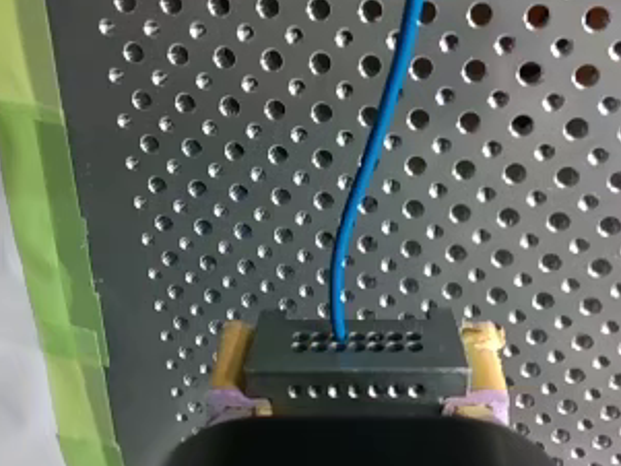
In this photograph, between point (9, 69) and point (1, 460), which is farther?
point (1, 460)

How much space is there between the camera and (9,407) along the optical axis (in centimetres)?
40.1

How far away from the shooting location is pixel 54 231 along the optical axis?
324 mm

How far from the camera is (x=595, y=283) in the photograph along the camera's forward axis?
26.1 cm

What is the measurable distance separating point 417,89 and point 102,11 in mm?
131

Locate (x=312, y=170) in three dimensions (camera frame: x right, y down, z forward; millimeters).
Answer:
(1, -27, 271)

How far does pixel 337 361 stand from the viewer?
0.108m

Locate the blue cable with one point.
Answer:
[366,176]

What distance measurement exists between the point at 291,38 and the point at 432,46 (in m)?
0.055

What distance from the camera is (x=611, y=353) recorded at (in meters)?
0.275

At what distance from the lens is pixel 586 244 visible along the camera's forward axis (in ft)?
0.841

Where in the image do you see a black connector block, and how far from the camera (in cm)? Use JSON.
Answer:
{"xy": [355, 374], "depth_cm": 10.6}

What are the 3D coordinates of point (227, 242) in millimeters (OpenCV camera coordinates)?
(-39, 5, 300)

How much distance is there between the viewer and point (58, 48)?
0.273 meters

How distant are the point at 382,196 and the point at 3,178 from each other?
186 mm

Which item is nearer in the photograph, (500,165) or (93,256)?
(500,165)

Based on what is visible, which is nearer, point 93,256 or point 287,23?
point 287,23

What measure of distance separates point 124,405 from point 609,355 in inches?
10.62

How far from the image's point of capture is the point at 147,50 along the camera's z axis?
263 mm
